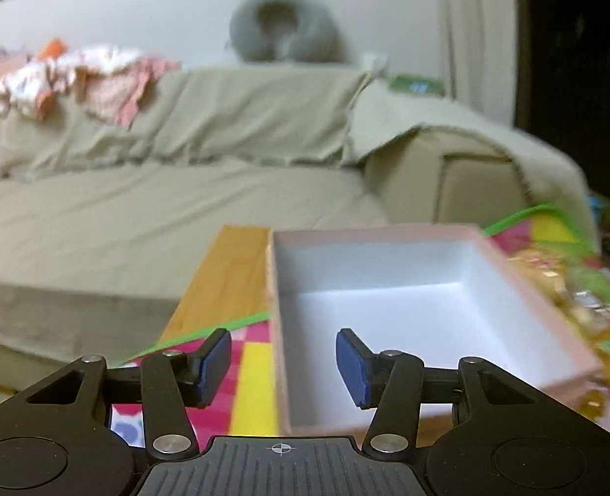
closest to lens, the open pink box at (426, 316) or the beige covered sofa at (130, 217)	The open pink box.
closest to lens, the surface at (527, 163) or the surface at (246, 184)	The surface at (527, 163).
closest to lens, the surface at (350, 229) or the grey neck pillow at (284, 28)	The surface at (350, 229).
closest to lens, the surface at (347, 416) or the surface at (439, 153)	The surface at (347, 416).
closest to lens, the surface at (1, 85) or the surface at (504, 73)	The surface at (504, 73).
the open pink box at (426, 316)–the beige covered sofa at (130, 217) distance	55.6 centimeters.
